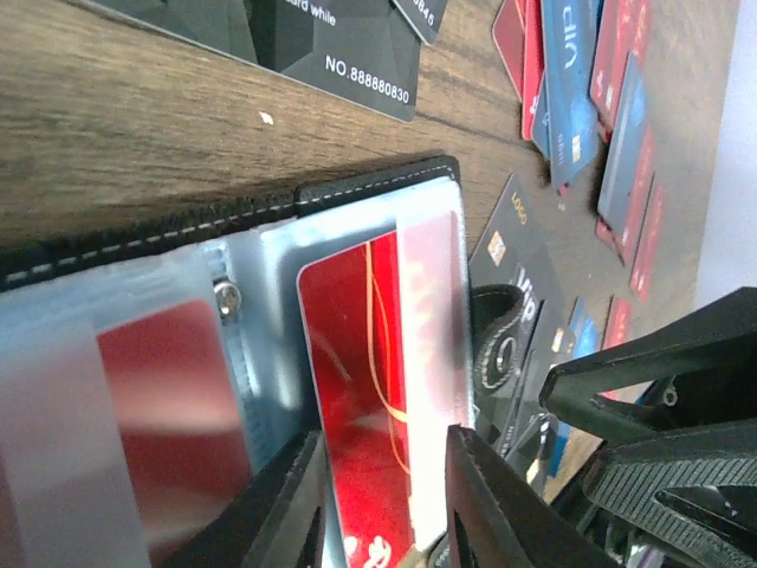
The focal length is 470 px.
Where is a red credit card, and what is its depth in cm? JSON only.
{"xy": [651, 233], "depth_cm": 33.9}
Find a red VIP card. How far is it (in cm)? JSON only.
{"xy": [350, 289], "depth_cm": 9.4}
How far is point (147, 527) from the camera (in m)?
0.07
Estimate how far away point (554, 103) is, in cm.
17.4
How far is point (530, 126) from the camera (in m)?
0.16
